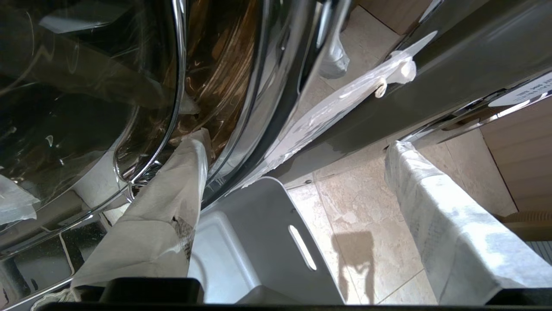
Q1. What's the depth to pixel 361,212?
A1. 0.809 m

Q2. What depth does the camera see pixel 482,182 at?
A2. 1.123 m

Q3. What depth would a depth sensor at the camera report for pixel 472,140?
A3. 1.176 m

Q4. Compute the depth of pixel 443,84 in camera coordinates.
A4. 0.205 m

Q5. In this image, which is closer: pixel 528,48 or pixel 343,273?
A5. pixel 528,48

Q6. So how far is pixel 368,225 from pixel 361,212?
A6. 0.042 m

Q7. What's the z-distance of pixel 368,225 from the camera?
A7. 0.807 m

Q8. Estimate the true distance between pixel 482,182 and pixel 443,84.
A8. 1.165 m

